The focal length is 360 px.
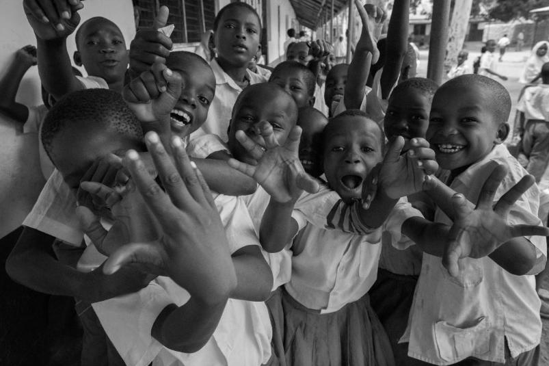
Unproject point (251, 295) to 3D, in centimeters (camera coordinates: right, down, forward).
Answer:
(-7, 32, 102)

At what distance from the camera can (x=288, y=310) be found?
1.53 metres

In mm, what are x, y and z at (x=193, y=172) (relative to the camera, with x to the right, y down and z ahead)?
(-154, -20, 680)

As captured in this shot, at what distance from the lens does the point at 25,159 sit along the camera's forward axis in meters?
2.02

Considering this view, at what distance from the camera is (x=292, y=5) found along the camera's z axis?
18.1m

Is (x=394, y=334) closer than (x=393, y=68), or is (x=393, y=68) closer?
(x=394, y=334)

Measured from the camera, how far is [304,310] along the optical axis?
149 cm

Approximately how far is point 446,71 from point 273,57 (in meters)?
7.86

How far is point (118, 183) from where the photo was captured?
0.83 metres

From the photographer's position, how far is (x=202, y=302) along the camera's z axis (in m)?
0.79

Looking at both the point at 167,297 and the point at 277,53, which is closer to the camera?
the point at 167,297

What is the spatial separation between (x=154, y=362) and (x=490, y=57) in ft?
38.6

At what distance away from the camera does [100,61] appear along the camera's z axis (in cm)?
216

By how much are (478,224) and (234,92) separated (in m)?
1.73

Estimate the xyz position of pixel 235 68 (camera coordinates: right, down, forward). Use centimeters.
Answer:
(-26, -77, 238)

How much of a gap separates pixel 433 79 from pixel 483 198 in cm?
108

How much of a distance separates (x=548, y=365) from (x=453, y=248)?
1961 millimetres

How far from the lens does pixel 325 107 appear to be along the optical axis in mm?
3134

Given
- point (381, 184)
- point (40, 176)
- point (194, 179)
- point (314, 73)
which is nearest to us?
point (194, 179)

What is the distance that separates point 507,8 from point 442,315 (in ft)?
112

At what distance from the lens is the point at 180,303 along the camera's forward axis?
1.10 meters

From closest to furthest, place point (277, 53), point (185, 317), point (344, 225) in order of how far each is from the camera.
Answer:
point (185, 317) < point (344, 225) < point (277, 53)
